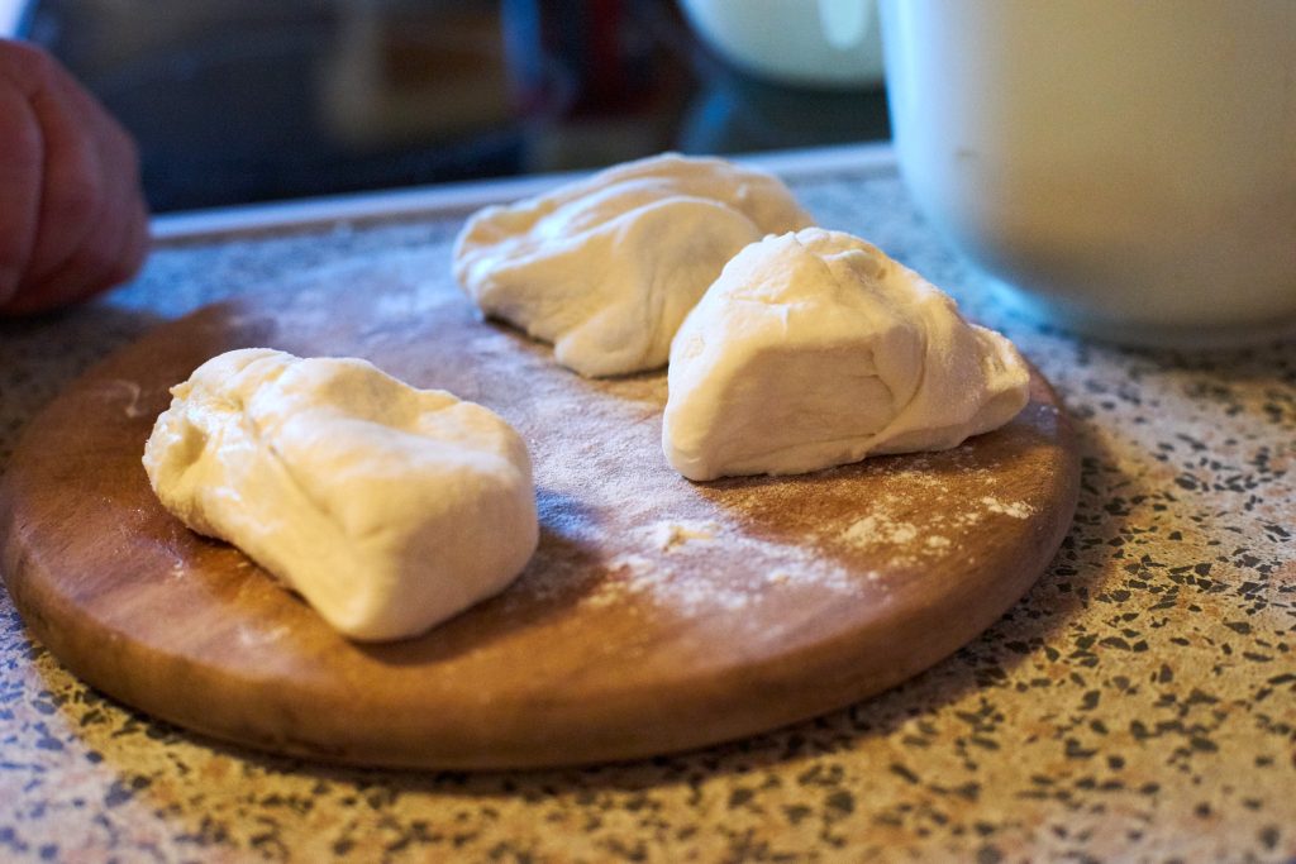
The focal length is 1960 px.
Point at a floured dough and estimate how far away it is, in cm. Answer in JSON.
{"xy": [346, 485], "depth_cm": 52.7}
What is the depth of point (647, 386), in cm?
67.6
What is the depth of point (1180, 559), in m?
0.60
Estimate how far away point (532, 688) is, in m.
0.52
